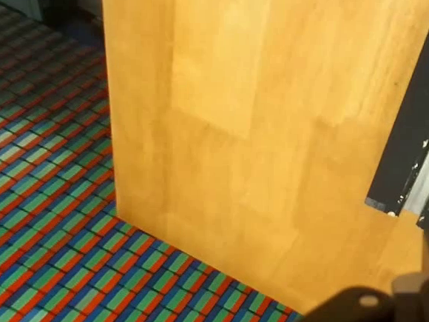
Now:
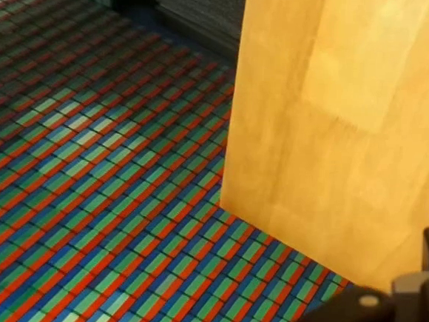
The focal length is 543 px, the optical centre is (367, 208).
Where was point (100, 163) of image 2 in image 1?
[23, 179]
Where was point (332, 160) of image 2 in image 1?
[211, 166]
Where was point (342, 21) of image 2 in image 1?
[194, 27]
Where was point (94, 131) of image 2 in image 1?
[18, 146]
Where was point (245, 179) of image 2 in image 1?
[136, 189]
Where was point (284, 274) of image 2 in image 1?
[211, 284]
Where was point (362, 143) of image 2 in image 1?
[235, 149]
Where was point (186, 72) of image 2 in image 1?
hidden
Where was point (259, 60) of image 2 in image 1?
[127, 68]
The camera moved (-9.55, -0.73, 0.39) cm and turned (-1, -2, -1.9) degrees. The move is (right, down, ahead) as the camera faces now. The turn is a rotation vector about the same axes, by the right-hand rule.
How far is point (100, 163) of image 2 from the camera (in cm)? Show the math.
Match in image 1: (23, 179)
Lens distortion: small
With the camera's turn undone = (23, 179) rotated by (1, 2, 1.9) degrees = (50, 159)
Parallax in x = 50 − 100 = -50 px
Pixels from centre = 50 − 367 = -317 px
Depth = (focal length × move right − pixels from centre × move ahead) ÷ parallax = (543 × (-9.55) − (-317) × 0.39) ÷ (-50) = (-5185.65 − (-123.63)) ÷ (-50) = -5062.02 ÷ (-50) = 101.2 cm
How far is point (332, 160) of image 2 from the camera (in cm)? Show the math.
Match in image 1: (211, 166)
Lens distortion: small
With the camera's turn undone = (211, 166) rotated by (1, 2, 1.9) degrees = (233, 152)
Parallax in x = 233 − 332 = -99 px
Pixels from centre = 233 − 367 = -134 px
Depth = (focal length × move right − pixels from centre × move ahead) ÷ parallax = (543 × (-9.55) − (-134) × 0.39) ÷ (-99) = (-5185.65 − (-52.26)) ÷ (-99) = -5133.39 ÷ (-99) = 51.9 cm
